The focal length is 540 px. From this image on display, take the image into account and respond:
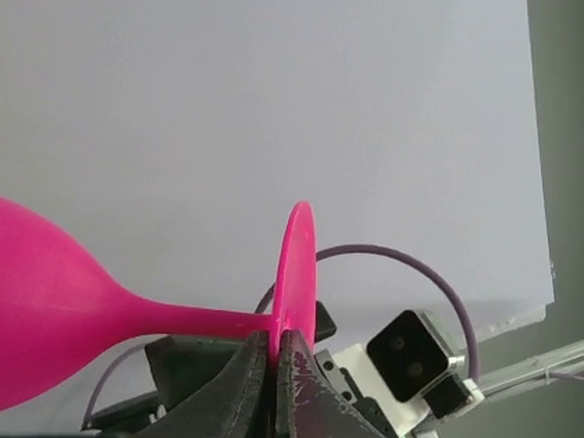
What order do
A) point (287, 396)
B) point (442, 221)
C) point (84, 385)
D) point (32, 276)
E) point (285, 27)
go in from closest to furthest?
point (287, 396) < point (32, 276) < point (285, 27) < point (84, 385) < point (442, 221)

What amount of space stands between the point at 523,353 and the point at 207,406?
8.773ft

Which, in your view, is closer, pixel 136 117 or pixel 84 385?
pixel 136 117

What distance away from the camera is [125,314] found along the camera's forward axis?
6.20 inches

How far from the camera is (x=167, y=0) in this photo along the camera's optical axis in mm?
613

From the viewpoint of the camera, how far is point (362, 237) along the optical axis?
2.491ft

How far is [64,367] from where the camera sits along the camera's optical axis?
15.7cm

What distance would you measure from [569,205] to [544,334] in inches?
24.82

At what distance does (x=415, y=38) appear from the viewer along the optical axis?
67.3 cm

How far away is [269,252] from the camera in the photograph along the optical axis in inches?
29.22

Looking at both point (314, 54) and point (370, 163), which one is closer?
point (314, 54)

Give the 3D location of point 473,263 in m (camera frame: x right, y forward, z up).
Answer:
(0.274, 0.806, -0.067)

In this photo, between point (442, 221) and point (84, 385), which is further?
point (442, 221)

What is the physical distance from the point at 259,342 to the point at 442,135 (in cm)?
64.8

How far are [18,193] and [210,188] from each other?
0.748ft

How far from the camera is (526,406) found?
8.478ft

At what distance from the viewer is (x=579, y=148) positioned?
2.18 m

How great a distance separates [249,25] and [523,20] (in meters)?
0.34

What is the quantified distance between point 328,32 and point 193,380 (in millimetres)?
519

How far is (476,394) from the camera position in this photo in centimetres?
29.5

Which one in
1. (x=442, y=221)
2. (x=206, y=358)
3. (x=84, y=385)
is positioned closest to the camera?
(x=206, y=358)

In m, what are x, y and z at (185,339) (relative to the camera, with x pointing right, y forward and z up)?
(-0.044, 0.224, -0.050)

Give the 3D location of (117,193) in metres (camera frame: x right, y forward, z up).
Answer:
(-0.216, 0.678, 0.030)
